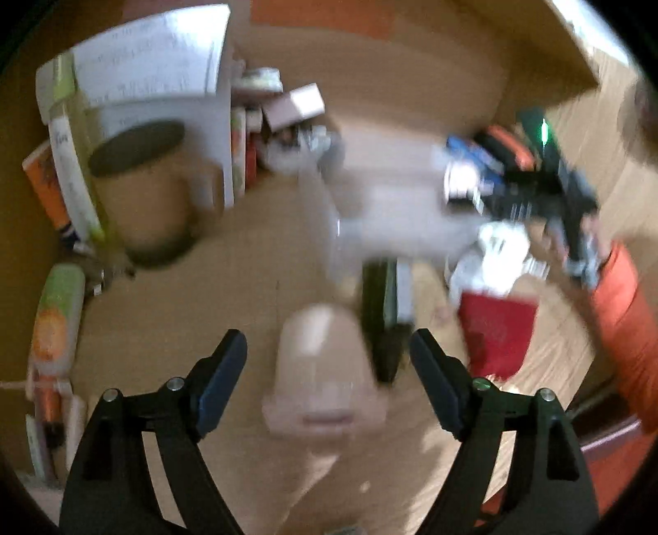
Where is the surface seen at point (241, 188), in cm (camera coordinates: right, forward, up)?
(-10.5, 28.3, 9.3)

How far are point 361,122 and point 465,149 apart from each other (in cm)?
21.6

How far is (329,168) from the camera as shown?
300 mm

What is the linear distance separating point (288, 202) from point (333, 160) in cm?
7.7

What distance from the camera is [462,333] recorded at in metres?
0.18

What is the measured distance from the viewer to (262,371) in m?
0.16

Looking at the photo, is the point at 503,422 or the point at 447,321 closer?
the point at 503,422

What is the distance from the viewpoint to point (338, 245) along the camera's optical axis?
18.0 centimetres

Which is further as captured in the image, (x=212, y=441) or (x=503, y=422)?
(x=212, y=441)

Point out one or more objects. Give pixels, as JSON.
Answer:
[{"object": "beige tube", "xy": [325, 366]}]

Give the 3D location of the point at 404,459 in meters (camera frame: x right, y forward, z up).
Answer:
(0.053, 0.133, -0.135)

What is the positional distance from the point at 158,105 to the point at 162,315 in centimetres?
18.7

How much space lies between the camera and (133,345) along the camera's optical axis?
5.89 inches

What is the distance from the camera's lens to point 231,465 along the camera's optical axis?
11.5 cm

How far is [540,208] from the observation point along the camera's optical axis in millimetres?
165

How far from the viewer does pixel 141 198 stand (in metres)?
0.14

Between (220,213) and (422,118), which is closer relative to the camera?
(220,213)

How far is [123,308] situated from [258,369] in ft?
0.44
